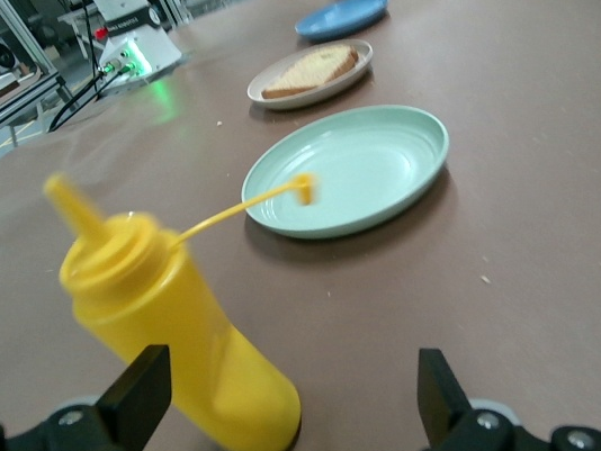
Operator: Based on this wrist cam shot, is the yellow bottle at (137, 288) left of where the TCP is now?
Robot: yes
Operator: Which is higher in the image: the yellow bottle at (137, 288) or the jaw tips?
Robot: the yellow bottle at (137, 288)
